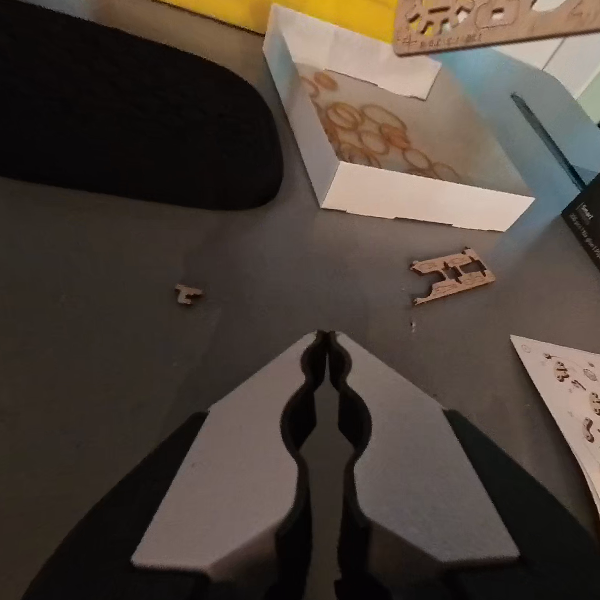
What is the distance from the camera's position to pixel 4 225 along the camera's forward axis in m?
0.19

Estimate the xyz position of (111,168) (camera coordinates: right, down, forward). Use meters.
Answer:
(-0.090, -0.059, 0.218)

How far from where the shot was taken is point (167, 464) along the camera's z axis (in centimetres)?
8.0

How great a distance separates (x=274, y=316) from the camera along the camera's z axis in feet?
0.67

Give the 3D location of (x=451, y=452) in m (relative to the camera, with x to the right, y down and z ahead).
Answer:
(0.031, 0.032, 0.078)

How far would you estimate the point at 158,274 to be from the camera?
0.20 metres

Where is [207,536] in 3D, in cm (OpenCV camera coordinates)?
(-1.6, 4.0, 6.3)

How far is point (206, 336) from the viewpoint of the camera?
0.607 feet

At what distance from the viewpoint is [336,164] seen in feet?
0.82

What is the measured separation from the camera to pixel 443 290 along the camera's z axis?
25.5cm

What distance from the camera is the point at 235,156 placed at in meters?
0.25

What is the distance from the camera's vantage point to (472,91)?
51.4cm
